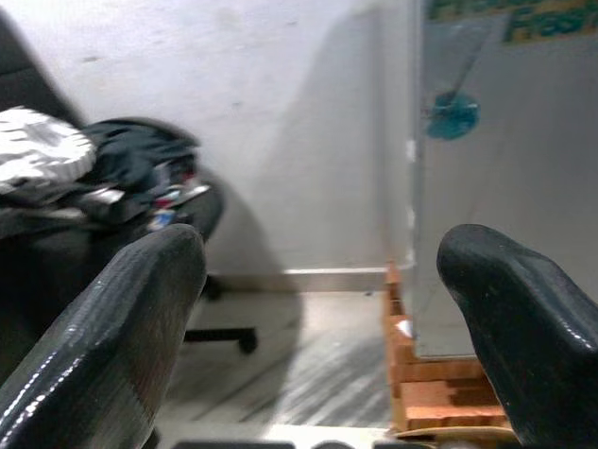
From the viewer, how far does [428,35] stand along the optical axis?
1.587 feet

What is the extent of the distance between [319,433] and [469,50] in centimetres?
82.0

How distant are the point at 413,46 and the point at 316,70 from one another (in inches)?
19.69

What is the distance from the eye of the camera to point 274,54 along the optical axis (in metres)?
0.962

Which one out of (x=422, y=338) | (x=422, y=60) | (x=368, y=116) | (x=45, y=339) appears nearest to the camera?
(x=45, y=339)

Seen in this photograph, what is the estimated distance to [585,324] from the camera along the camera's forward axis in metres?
0.059

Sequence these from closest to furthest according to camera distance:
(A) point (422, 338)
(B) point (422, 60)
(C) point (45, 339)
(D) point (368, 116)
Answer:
1. (C) point (45, 339)
2. (B) point (422, 60)
3. (A) point (422, 338)
4. (D) point (368, 116)

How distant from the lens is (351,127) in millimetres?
1020

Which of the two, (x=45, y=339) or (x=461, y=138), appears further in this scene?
(x=461, y=138)

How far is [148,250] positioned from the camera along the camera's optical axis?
7.8cm

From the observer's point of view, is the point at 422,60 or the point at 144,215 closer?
the point at 422,60

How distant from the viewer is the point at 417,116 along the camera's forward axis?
0.539m

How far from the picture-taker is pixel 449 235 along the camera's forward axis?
0.338ft

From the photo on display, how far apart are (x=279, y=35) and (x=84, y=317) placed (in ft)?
3.272

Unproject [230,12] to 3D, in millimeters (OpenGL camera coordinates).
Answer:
(-166, 507, -923)

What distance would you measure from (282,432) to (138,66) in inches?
39.12

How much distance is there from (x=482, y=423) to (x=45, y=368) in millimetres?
947

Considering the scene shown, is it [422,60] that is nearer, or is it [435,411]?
[422,60]

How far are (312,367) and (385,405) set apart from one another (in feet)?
0.700

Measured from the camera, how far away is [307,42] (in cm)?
93.7

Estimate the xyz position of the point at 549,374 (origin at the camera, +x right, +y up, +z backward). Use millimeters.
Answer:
(41, -24, -62)

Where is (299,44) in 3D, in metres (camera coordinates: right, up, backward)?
(-0.001, 0.439, -0.943)

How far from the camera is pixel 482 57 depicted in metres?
0.487
